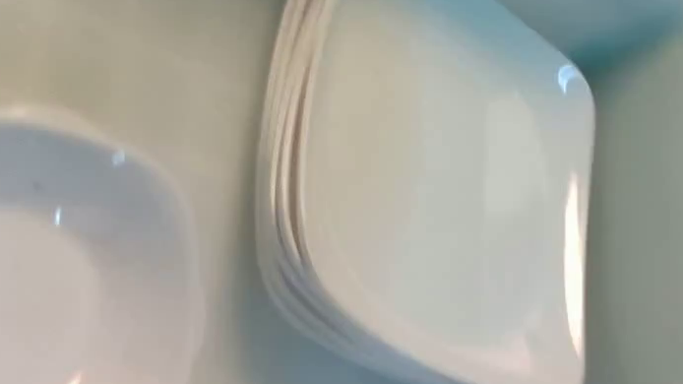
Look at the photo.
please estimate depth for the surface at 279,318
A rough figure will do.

47 centimeters

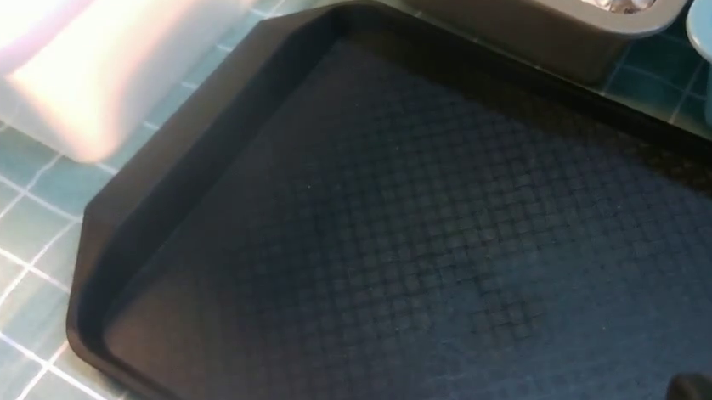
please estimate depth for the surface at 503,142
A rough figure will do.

49 centimeters

